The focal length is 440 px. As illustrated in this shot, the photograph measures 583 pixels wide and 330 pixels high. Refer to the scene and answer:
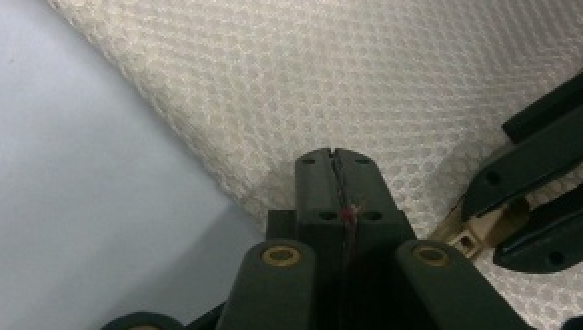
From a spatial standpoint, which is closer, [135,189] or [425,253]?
[425,253]

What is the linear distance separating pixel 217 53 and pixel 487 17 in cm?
7.8

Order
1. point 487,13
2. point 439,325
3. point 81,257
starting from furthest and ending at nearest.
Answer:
point 487,13, point 81,257, point 439,325

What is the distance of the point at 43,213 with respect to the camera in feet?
0.34

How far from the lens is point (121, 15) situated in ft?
0.38

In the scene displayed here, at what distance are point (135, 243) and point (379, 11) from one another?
8.8 cm

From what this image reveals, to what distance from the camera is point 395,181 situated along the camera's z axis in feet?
0.33

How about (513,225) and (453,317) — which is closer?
(453,317)

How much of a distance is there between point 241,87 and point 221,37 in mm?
14

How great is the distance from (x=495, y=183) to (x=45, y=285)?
104 mm

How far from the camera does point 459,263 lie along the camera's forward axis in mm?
67

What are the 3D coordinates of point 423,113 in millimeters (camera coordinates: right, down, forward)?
(33, -13, 107)

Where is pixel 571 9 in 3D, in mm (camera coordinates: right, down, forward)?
(86, -48, 134)

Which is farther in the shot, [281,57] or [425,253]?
[281,57]

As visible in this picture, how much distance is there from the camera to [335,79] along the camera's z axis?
0.11 meters

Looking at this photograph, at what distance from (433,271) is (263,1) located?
8.0cm

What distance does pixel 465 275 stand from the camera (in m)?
0.06

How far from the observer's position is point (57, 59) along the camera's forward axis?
0.12 metres

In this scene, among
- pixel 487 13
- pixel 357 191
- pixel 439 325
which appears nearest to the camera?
pixel 439 325

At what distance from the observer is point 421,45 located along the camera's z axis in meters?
0.12

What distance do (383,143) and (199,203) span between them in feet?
0.16

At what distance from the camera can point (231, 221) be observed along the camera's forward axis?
0.10 m

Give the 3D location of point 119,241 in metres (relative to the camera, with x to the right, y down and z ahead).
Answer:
(-0.042, 0.018, 0.104)
